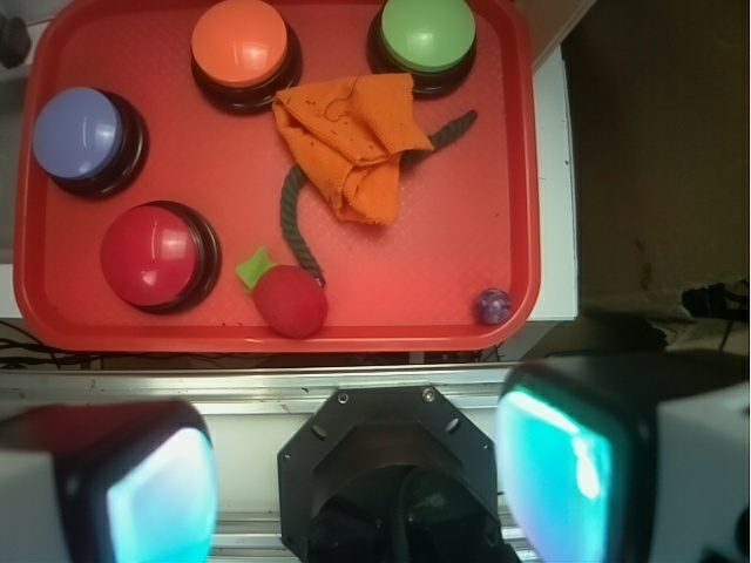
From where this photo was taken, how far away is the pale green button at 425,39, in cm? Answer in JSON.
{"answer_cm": 26.9}
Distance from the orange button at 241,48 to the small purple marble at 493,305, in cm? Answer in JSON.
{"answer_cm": 26.5}
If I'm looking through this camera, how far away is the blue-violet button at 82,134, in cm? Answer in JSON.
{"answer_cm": 27.6}
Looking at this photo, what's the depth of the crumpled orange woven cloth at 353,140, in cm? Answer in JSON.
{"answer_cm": 26.6}
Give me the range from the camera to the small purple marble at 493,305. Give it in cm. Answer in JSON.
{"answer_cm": 28.6}
